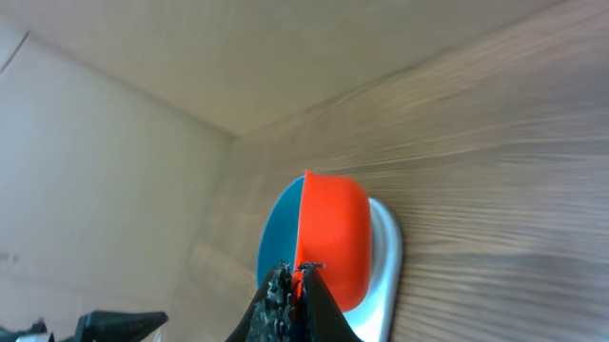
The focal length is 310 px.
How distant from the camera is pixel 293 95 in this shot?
66.8cm

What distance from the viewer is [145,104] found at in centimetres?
95.3

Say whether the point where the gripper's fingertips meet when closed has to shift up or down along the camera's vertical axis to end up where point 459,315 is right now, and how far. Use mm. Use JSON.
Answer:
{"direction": "down", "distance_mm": 96}

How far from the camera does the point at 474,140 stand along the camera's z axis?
1.073ft

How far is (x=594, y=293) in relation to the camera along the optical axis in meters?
0.210

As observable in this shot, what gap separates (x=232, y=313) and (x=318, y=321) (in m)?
0.632

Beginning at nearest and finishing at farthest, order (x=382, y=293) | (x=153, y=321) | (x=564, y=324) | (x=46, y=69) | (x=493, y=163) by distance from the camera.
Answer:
1. (x=564, y=324)
2. (x=493, y=163)
3. (x=382, y=293)
4. (x=153, y=321)
5. (x=46, y=69)

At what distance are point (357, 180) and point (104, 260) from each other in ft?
2.821

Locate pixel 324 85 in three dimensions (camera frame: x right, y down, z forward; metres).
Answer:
(0.042, -0.161, 0.588)

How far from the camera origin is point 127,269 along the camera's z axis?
3.128 feet

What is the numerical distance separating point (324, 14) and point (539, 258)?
1.191 feet

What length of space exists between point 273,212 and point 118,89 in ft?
2.527

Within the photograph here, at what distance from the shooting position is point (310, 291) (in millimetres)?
75

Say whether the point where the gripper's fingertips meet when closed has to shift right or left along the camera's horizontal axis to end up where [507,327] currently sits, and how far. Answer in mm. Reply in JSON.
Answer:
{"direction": "right", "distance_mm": 163}

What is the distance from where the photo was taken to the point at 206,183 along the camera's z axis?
1.075m

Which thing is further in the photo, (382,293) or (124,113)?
(124,113)

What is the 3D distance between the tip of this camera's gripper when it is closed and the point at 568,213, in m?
0.251

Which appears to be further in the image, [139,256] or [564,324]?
[139,256]

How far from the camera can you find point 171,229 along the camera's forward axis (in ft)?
3.340

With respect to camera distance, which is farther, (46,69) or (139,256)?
(139,256)

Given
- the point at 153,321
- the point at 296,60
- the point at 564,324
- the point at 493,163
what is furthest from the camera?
the point at 296,60

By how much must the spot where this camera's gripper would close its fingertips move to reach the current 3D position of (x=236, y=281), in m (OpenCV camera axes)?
(-0.141, 0.207, 0.568)

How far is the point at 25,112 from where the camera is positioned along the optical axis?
82.0cm

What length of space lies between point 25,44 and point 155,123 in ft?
1.197

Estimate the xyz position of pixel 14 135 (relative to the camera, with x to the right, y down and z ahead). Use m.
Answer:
(-0.764, -0.091, 0.814)

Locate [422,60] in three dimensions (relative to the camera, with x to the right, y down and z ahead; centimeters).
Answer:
(17.2, -15.6, 44.0)

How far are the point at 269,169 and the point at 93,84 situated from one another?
596mm
